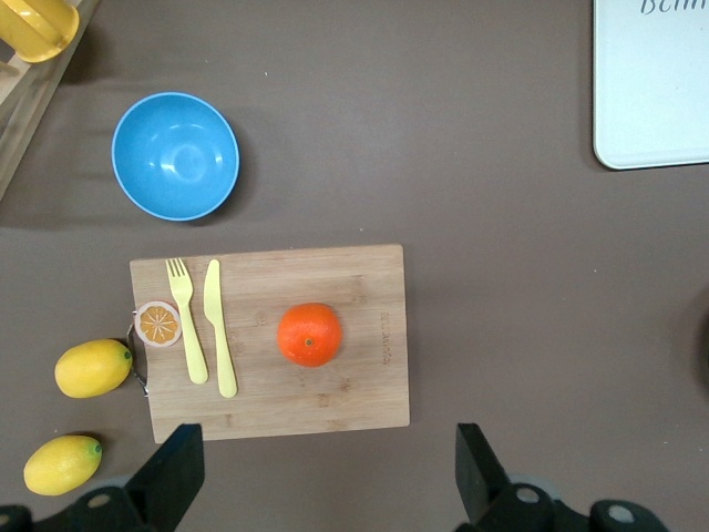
Across and up/down, how far is the yellow knife located at (x=213, y=285) from where the TCP is pointing?
Answer: 16.6 cm left and 1.3 cm up
teleop check: sideways distance from claw to the orange slice located at (x=158, y=327)?
Answer: 23.3 cm left
How far should the end effector advance along its axis to be level with the orange slice located at (x=158, y=327)?
Answer: About 35.5 cm
Estimate how far from the lens the yellow knife located at (x=213, y=285) is.
Answer: About 51.9 cm
